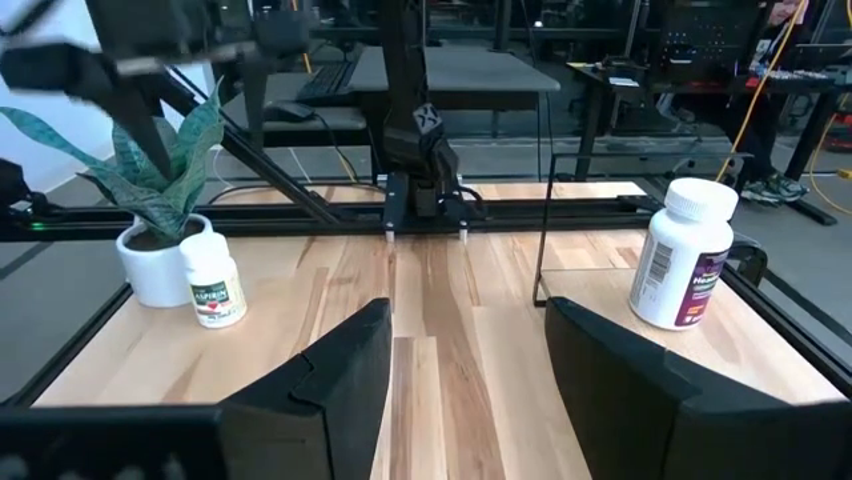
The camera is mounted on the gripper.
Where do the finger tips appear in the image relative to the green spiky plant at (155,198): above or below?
Below.

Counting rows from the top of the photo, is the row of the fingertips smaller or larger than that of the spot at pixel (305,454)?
Smaller.

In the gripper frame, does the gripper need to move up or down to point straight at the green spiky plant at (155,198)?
Down.

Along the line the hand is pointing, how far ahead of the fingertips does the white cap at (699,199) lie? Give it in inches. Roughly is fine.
Roughly 10 in.

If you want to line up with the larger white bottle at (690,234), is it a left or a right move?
Right.

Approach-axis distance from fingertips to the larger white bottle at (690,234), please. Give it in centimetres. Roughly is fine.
Roughly 23 cm.

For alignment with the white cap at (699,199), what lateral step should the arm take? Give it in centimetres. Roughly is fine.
21 cm right.

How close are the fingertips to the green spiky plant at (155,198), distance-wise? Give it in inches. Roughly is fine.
Roughly 17 in.

